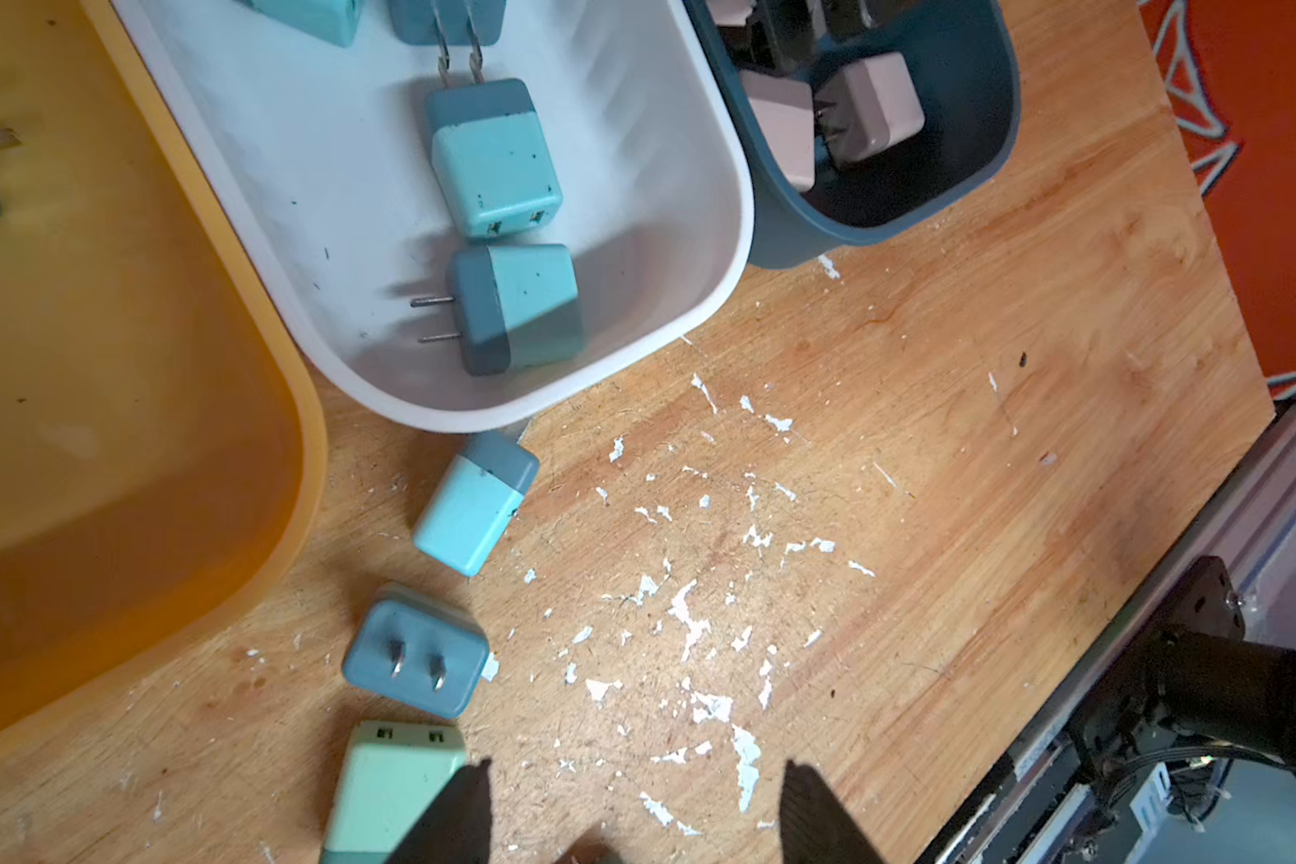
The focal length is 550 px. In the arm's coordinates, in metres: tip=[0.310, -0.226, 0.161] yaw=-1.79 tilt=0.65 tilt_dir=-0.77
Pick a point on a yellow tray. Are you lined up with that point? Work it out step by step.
Yellow tray: at (88, 477)
Going straight down, the gripper lands at: (499, 635)
Gap right in the picture ≈ -0.134 m
Gap up in the picture ≈ 0.057 m
Picture right, in the arm's axes = (cos(yaw), sin(yaw)) = (cos(-1.79), sin(-1.79)) = (-0.217, -0.976)
Picture up, in the arm's axes = (-sin(yaw), cos(yaw)) = (0.976, -0.217)
Move = gap right × picture right + gap up × picture up = -0.134 × (-0.217, -0.976) + 0.057 × (0.976, -0.217) = (0.085, 0.118) m
Target = tip + move = (0.310, -0.226) + (0.085, 0.118) = (0.395, -0.108) m
Distance to move = √(0.085² + 0.118²) = 0.145 m
Lined up (within 0.02 m)? 0.145 ≥ 0.02, so no
